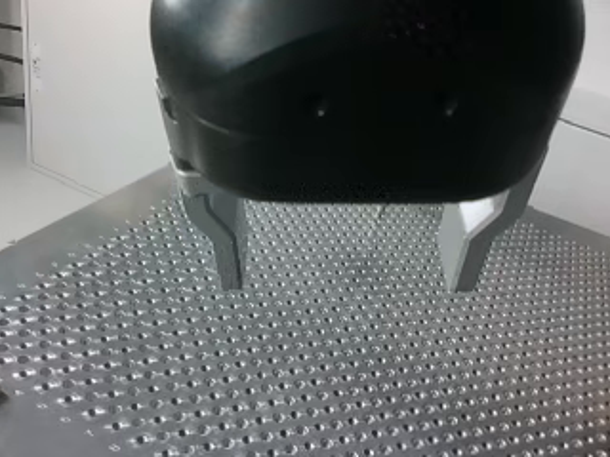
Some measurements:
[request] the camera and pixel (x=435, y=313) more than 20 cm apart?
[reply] yes
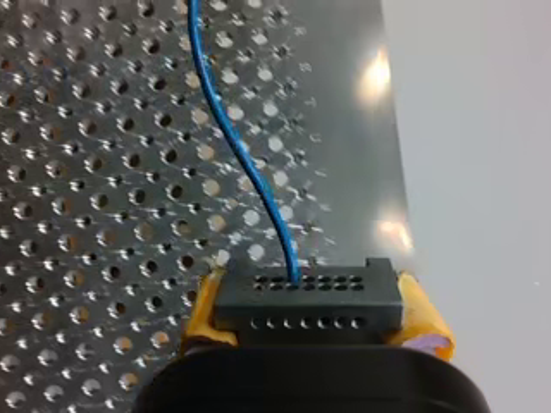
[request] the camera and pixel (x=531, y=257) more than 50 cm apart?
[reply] no
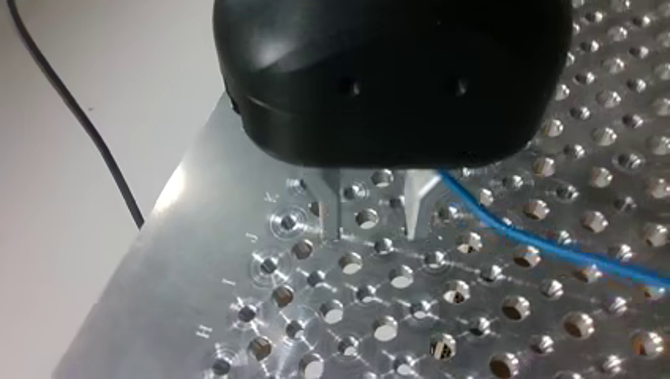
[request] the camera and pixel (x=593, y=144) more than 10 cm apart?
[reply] yes
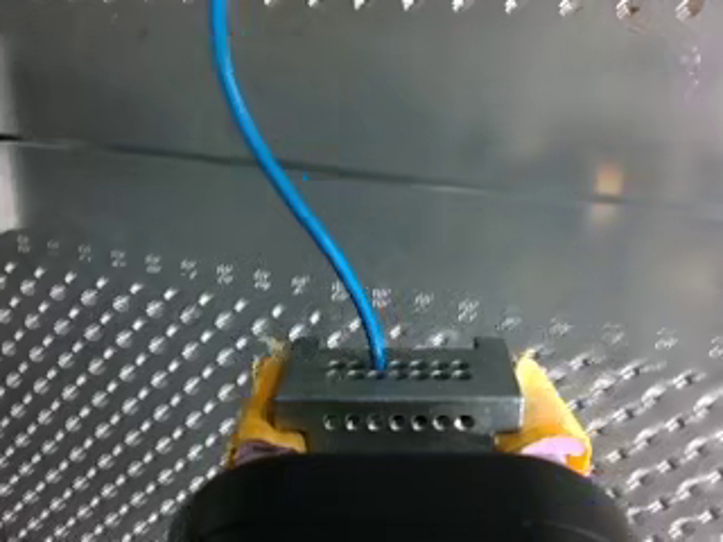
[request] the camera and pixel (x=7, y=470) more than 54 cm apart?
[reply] no
